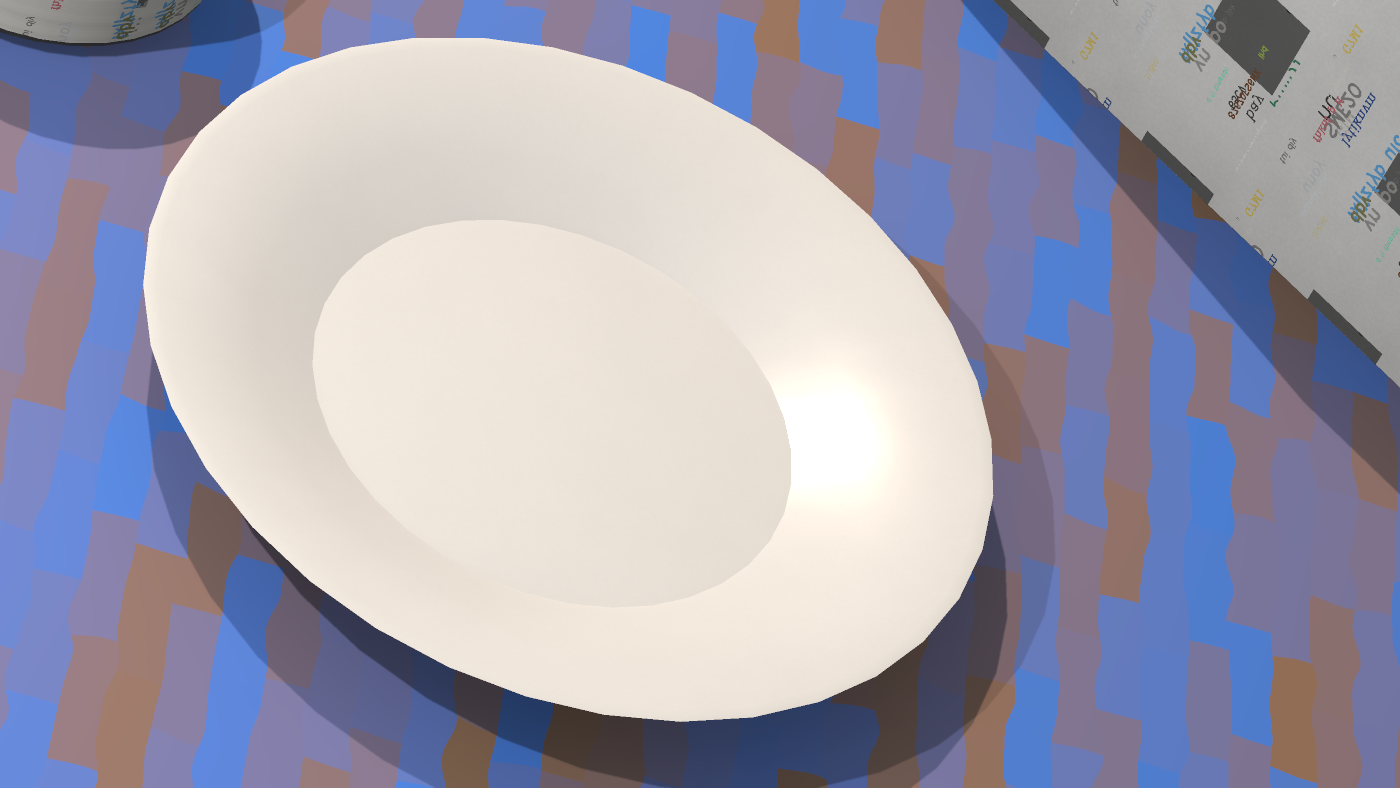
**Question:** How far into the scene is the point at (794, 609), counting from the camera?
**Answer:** 1.24 m

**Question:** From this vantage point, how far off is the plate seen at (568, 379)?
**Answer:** 1.27 m

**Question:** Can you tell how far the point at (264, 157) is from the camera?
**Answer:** 1.27 m

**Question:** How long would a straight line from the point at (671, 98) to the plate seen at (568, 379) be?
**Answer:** 0.08 m

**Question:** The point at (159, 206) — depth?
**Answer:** 1.24 m

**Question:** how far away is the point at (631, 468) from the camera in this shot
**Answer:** 1.26 m

